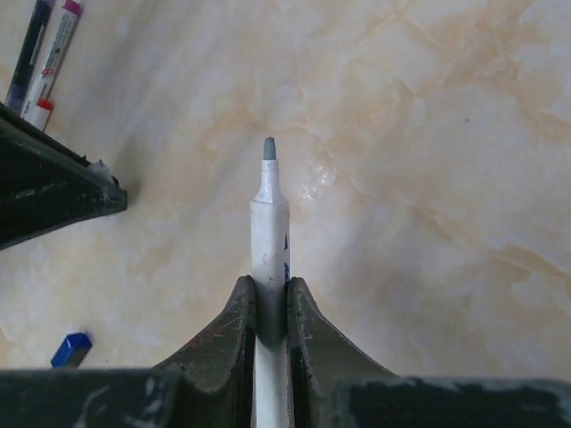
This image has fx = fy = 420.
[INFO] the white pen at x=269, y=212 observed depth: 12.8 cm
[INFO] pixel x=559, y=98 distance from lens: 14.9 cm
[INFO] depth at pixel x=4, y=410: 3.1 cm
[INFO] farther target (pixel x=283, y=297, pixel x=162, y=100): pixel x=162, y=100
